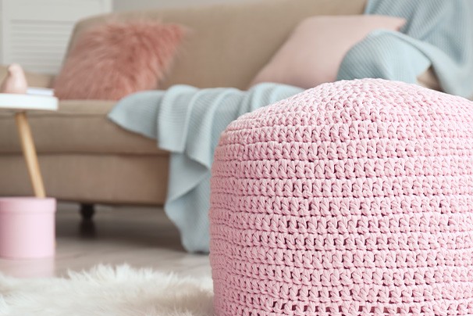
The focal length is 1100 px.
I want to know how far the pink crochet pouf is from the camera.
~175 cm
Any idea how far the wooden table leg at pixel column 30, row 154 is from the pink crochet pouf at pixel column 371, row 225?
~137 cm
Give the depth of the wooden table leg at pixel column 30, row 154 relative to the camera.
~286 cm
Which has the lower depth value, point column 91, row 190 or point column 382, row 228?
point column 382, row 228
Please tell me the depth of point column 421, row 257 as seen from the camera.
~175 cm
Give me the range from the camera to point column 257, row 204.
~180 cm
Distance, point column 382, row 228 to point column 257, row 204?
~21 cm
